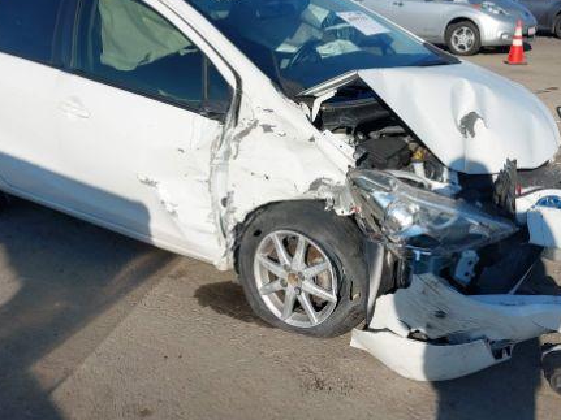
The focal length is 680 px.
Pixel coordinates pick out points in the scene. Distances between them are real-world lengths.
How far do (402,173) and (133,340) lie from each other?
165 cm

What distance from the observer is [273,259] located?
11.7 feet

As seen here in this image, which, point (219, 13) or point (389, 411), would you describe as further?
point (219, 13)

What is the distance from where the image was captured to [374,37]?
14.1 feet

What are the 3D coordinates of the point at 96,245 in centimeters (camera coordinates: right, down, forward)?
(-125, 24, 476)

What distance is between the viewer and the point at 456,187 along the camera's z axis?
3.22m

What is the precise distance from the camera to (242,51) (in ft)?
11.7

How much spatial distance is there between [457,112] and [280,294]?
1.31m

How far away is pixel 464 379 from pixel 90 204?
94.4 inches

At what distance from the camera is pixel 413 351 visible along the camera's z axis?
298 centimetres

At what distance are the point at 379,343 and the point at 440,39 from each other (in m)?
11.5

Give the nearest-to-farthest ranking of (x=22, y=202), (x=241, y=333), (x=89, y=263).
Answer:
(x=241, y=333) < (x=89, y=263) < (x=22, y=202)

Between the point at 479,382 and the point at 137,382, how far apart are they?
161 cm

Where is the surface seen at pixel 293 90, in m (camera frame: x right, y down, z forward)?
(0.07, -0.61, 3.46)

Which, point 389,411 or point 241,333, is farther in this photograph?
point 241,333

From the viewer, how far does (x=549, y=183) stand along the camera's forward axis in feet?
11.3

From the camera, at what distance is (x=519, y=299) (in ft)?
9.59

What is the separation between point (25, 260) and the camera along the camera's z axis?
457 cm

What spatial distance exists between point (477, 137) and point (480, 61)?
33.2ft

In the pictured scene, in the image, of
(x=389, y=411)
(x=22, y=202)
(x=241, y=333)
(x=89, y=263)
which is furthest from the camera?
(x=22, y=202)

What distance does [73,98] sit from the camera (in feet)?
13.2

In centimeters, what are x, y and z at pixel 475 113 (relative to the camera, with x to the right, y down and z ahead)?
(99, -49, 342)
